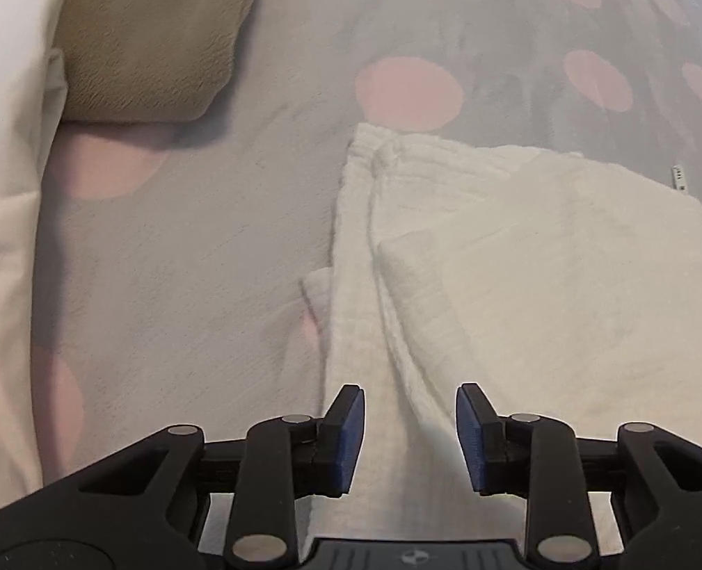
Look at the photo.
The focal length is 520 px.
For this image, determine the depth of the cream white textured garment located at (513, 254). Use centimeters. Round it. 25 centimeters
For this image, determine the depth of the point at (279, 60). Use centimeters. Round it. 30 centimeters
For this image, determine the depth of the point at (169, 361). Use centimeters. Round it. 23 centimeters
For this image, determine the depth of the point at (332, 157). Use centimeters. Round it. 28 centimeters
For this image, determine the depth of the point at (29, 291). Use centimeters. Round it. 18 centimeters
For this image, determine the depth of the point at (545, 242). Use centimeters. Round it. 26 centimeters
